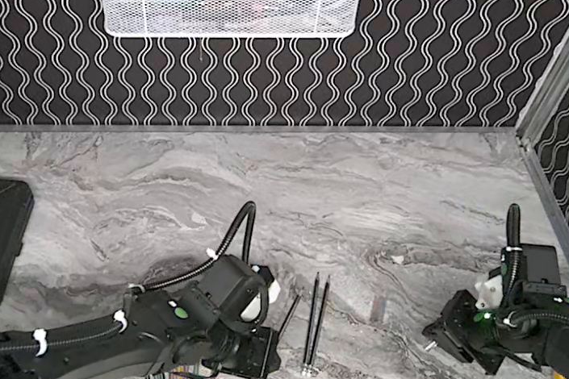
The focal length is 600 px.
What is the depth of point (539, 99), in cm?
118.9
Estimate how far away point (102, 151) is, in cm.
120.4
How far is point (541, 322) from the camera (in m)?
0.634
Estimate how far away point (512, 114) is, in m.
1.251
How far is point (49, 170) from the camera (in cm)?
116.5
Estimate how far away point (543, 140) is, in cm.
123.4
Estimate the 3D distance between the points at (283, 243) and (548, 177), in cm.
58.5
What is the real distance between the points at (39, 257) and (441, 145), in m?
0.805
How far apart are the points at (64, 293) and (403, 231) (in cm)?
60.3
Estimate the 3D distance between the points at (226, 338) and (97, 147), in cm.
60.2
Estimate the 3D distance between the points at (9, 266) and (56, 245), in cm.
9.1
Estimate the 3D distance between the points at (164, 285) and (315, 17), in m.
0.481
